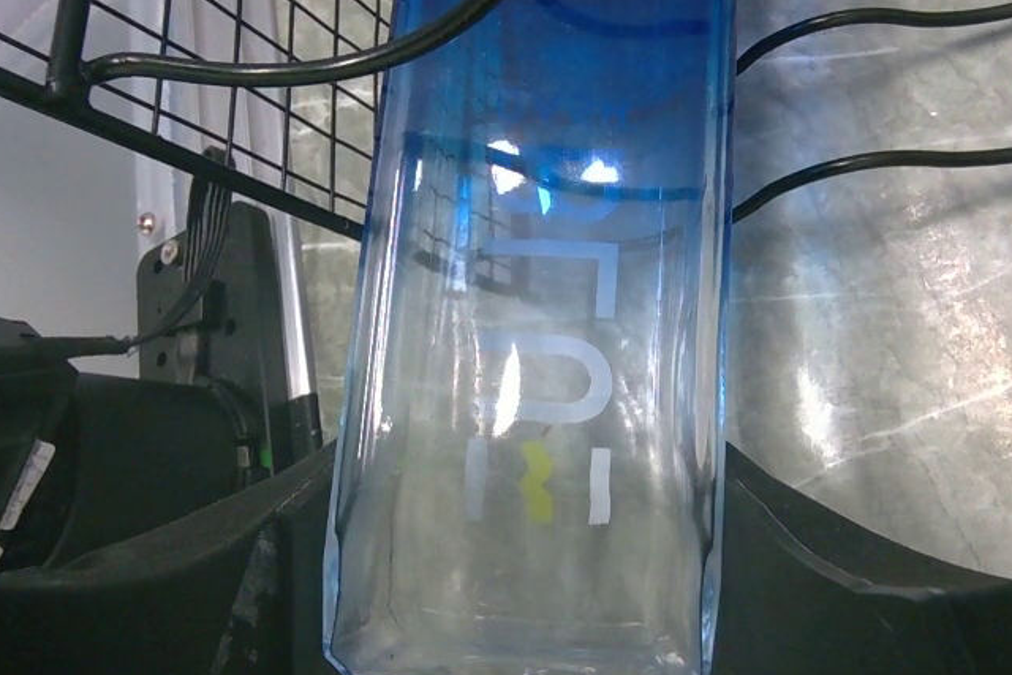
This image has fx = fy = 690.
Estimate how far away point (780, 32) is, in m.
0.180
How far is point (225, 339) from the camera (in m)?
0.250
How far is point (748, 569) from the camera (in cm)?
8.0
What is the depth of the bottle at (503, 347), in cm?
10.4
